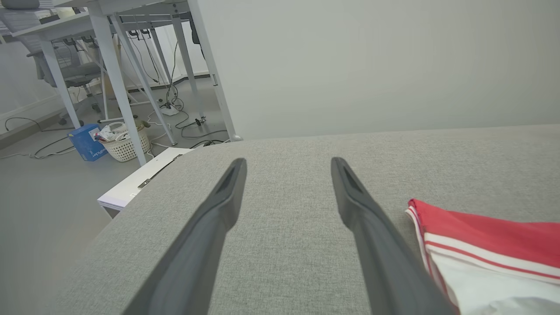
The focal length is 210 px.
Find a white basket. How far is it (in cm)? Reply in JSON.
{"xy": [119, 148], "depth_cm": 128.1}
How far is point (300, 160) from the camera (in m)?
0.355
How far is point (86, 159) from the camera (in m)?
1.463
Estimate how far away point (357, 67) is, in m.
0.554
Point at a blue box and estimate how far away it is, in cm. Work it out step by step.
Location: (90, 149)
Edge pixels: (81, 127), (96, 159)
Size in the image = sqrt((96 - 81)^2 + (159 - 127)^2) = 35 px
Real size: about 23.3 cm
Depth = focal length * real size / size in the image = 210 * 23.3 / 35 = 139.8 cm
